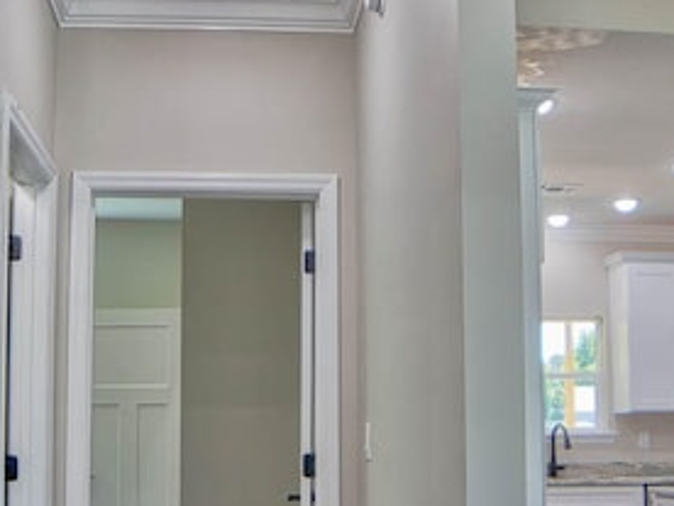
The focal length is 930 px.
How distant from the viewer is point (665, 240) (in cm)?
727

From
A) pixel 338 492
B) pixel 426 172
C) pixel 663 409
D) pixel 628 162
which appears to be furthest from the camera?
pixel 663 409

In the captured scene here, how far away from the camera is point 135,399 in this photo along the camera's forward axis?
591cm

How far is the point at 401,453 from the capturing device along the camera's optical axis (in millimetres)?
2517

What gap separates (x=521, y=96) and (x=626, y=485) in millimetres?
3605

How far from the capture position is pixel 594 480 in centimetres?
626

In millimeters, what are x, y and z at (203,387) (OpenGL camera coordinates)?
(-686, -695, -4743)

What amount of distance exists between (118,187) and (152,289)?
284 cm

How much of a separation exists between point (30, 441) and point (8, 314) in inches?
16.9

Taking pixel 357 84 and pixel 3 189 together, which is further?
pixel 357 84

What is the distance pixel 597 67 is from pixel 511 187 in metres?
2.30

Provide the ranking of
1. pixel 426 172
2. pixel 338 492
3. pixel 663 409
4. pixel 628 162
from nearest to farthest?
pixel 426 172, pixel 338 492, pixel 628 162, pixel 663 409

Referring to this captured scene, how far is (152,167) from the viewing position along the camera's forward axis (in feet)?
11.1

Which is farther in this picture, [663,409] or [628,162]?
[663,409]

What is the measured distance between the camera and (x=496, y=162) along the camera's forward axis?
6.14 ft

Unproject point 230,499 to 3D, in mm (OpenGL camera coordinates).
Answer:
(-544, -1266, -4670)

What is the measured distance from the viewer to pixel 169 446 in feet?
19.2

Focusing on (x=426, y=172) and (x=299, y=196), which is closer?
(x=426, y=172)

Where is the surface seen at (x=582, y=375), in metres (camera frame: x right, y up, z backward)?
(1.87, -0.94, -7.09)

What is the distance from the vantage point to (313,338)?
133 inches

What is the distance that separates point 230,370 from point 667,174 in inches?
115

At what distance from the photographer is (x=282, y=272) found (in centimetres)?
488

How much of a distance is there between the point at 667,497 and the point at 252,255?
259 cm
